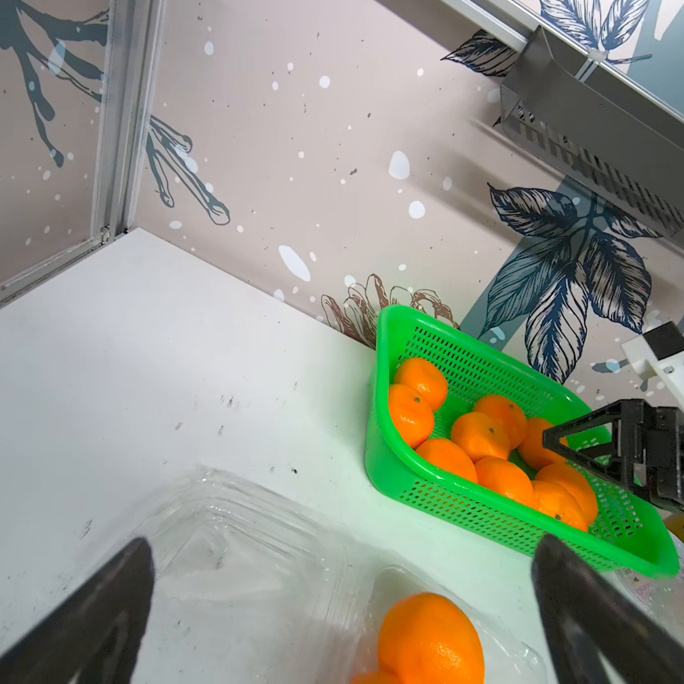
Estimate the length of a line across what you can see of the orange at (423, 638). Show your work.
Physical size ≈ 7.2 cm
Endpoints: (378, 638), (479, 638)
Size in pixels = 479 − 378 = 101 px
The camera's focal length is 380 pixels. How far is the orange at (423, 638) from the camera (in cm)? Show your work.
Depth = focal length × physical size / size in pixels = 380 × 7.2 / 101 = 27.1 cm
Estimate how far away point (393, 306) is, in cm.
52.9
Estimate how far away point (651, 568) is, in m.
0.379
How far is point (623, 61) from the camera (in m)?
0.436
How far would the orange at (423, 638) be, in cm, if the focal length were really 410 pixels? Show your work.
Depth = focal length × physical size / size in pixels = 410 × 7.2 / 101 = 29.2 cm
